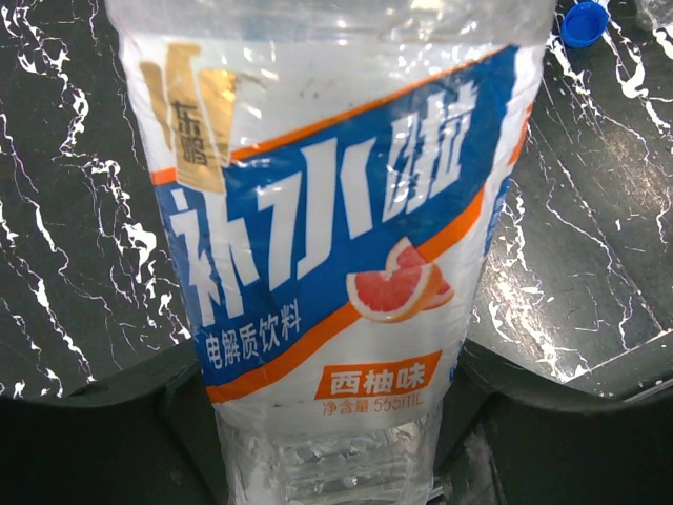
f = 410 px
How much more distant from the viewpoint is the surface at 616,200 than the surface at 444,16?
Depth difference is 274 millimetres.
please estimate depth for the surface at 267,126
About 51 millimetres from the camera.
What's the range from the camera to the surface at 585,177?
The camera is 324 millimetres from the surface at 585,177.
quick check: the surface at 477,319 or the surface at 255,301 closer to cam?
The surface at 255,301, I think.
How far is the surface at 361,347 from me, looking through this camera?
Maybe 68 millimetres.
